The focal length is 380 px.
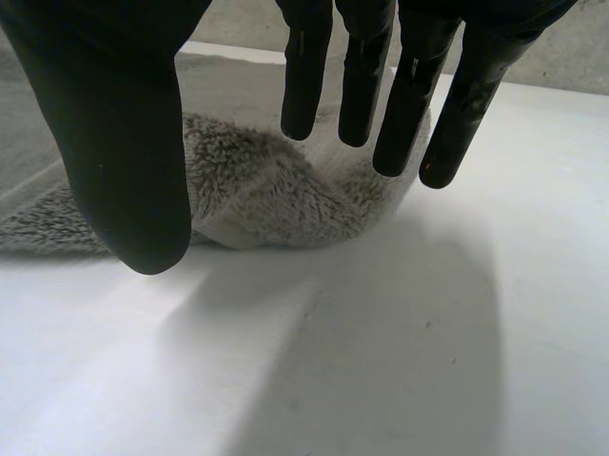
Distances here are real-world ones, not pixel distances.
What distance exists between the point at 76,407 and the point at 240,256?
0.08 meters

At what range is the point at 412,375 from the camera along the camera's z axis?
0.383 feet

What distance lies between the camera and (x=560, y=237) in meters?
0.19

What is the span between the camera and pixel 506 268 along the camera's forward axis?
164 mm

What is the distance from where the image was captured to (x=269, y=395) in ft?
0.36

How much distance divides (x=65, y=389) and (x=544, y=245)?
206 mm

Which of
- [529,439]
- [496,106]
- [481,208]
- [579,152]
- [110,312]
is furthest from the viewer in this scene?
[496,106]

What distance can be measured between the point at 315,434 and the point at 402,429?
0.02 meters

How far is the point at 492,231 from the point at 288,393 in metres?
0.14

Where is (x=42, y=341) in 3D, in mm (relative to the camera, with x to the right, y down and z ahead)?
(-89, 40, 128)

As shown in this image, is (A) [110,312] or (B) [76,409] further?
(A) [110,312]

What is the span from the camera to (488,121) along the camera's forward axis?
14.15 inches

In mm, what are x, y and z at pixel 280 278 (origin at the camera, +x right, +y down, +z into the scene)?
(-8, 22, 151)

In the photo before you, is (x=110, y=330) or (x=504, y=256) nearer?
(x=110, y=330)

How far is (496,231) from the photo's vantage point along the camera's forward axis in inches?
7.44

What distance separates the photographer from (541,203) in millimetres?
216

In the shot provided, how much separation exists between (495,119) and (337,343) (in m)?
0.33

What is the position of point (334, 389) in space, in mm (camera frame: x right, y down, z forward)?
(10, 50, 113)

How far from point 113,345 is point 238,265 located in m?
0.05

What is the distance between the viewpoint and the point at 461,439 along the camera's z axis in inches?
3.98

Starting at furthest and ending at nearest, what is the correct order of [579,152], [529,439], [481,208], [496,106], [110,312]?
1. [496,106]
2. [579,152]
3. [481,208]
4. [110,312]
5. [529,439]

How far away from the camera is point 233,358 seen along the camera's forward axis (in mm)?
120

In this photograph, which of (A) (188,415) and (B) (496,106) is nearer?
(A) (188,415)
